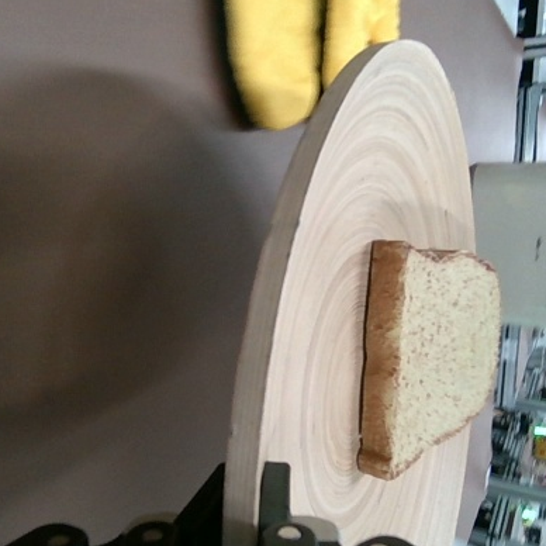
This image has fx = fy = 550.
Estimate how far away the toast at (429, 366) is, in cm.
28.3
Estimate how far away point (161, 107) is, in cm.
24.7
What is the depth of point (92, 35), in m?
0.21
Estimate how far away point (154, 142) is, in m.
0.25
